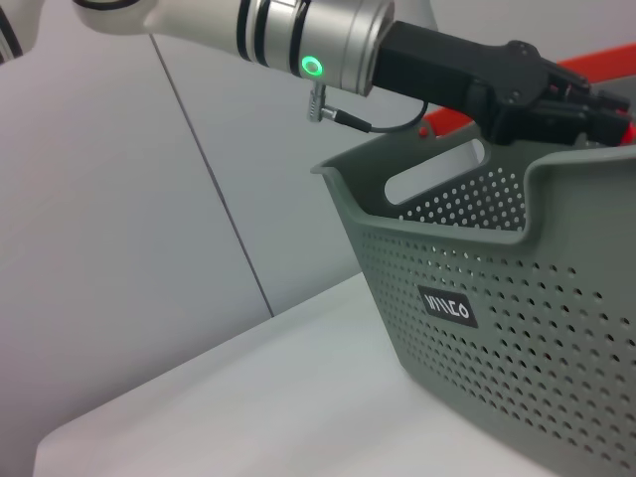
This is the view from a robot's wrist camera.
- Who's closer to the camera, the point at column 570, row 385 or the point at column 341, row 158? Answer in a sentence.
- That's the point at column 570, row 385.
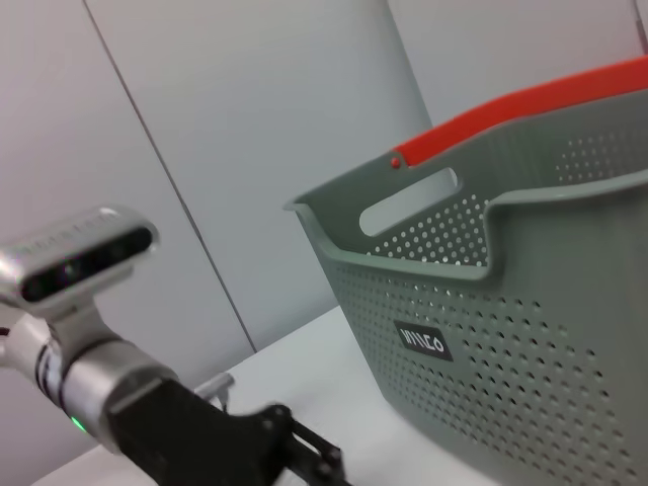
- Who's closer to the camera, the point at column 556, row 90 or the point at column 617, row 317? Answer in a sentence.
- That's the point at column 617, row 317.
